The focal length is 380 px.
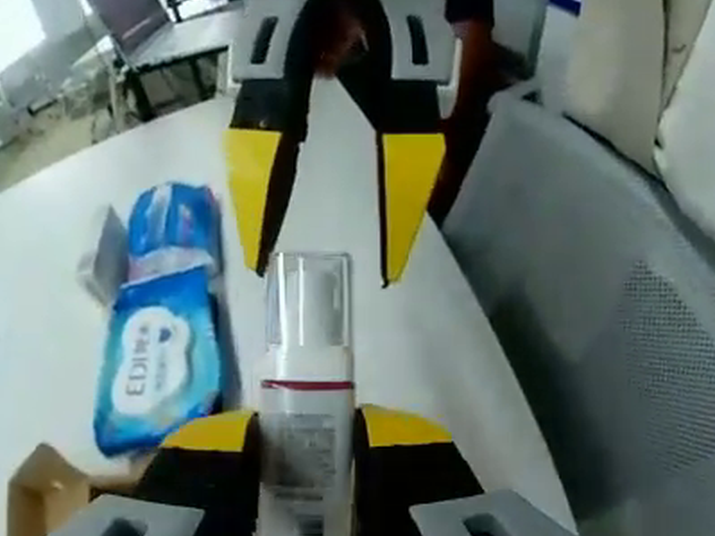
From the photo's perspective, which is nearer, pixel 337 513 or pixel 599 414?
pixel 337 513

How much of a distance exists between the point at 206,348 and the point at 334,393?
0.227 meters

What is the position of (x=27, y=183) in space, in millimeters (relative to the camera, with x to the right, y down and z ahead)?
(-743, -182, 603)

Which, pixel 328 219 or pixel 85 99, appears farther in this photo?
pixel 85 99

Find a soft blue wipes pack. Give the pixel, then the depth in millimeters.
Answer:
(160, 325), 306 millimeters

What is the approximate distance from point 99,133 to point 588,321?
2945 millimetres

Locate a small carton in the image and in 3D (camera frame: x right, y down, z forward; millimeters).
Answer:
(106, 257), at (-276, -8, 353)

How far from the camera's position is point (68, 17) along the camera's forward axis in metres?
2.756

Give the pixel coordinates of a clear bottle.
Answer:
(309,352)

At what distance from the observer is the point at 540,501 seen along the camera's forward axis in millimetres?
219

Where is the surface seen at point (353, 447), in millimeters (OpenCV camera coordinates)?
(0, 53, 104)

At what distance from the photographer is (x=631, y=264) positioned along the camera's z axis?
0.223 m

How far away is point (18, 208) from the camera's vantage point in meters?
0.540

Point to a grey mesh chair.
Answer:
(635, 352)

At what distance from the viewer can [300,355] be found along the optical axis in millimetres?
107

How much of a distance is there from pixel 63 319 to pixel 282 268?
41.4 centimetres

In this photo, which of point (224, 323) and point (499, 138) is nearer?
point (499, 138)

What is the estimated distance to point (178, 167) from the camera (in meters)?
0.527

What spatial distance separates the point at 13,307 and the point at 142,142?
0.392 meters

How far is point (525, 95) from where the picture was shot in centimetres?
98.0

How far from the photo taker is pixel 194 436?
87 millimetres
